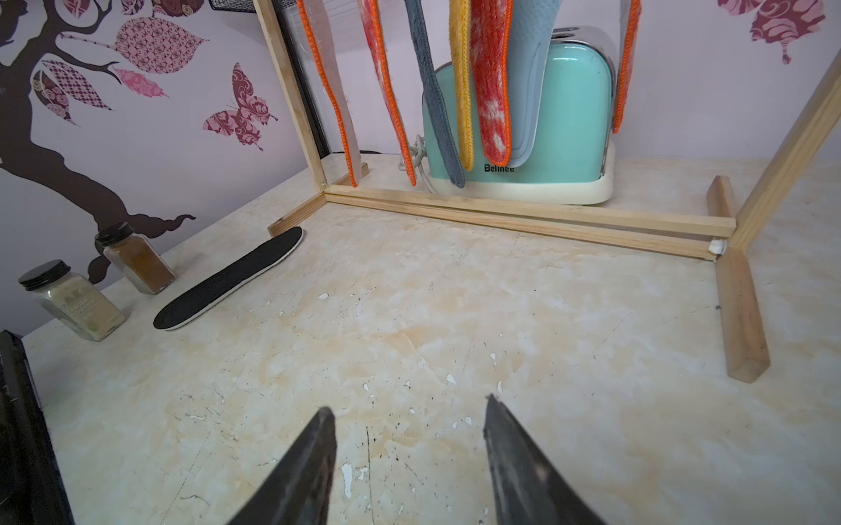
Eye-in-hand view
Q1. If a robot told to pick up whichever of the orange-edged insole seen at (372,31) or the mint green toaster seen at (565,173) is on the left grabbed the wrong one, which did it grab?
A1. the mint green toaster

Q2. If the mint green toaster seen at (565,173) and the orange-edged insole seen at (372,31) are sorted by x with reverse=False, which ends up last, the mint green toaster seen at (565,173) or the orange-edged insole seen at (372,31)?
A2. the mint green toaster

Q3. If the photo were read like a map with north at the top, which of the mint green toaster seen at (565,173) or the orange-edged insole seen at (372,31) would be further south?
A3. the mint green toaster

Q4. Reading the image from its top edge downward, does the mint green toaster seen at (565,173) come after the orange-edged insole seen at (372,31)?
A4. yes

